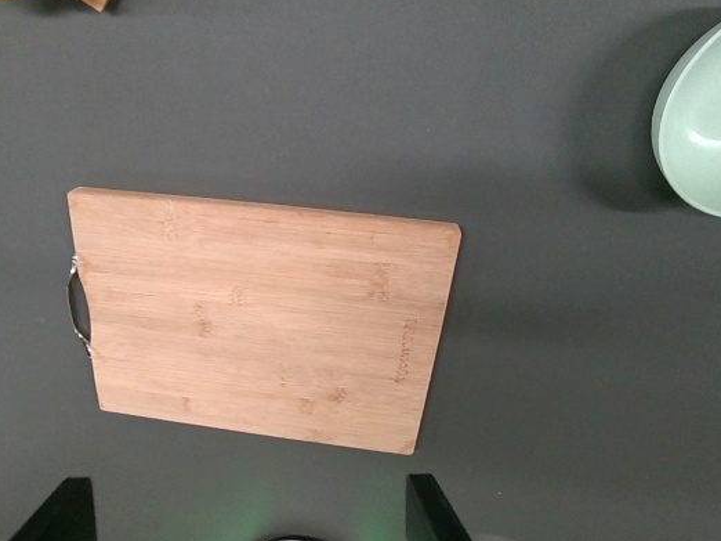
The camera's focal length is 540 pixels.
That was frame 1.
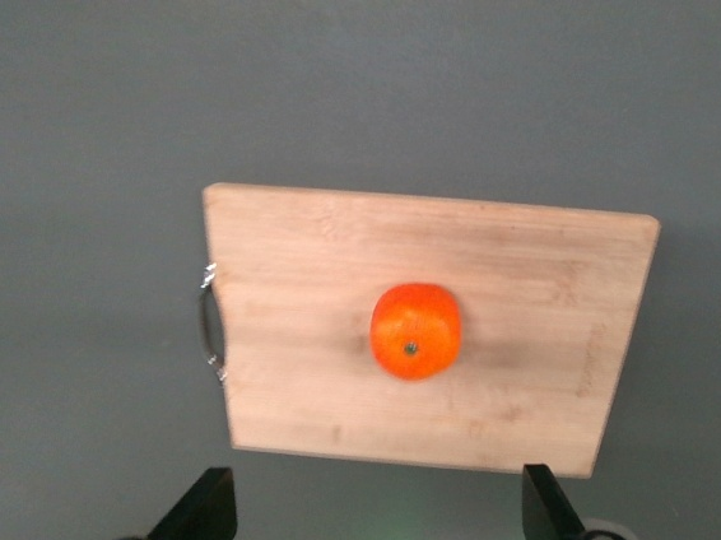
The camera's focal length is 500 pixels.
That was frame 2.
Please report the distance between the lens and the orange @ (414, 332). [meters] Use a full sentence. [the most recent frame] From the look of it, the orange @ (414, 332) is 0.34 m from the camera.
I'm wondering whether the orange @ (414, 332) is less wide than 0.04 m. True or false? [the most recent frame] False.
